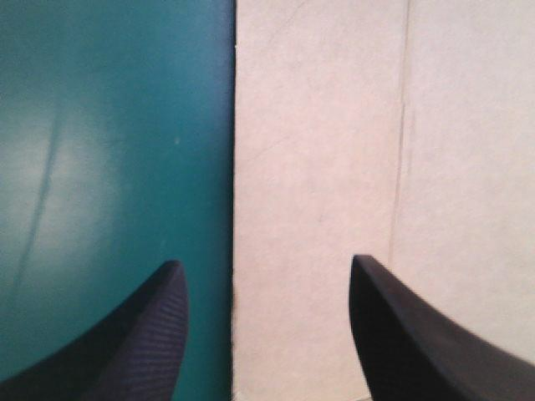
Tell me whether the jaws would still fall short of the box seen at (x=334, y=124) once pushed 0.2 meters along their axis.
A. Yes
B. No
B. No
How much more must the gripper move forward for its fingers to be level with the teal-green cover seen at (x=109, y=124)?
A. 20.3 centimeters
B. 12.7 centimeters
B. 12.7 centimeters
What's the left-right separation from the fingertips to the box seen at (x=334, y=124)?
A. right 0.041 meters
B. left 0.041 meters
A. right 0.041 meters
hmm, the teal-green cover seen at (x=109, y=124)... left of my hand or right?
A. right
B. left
B. left
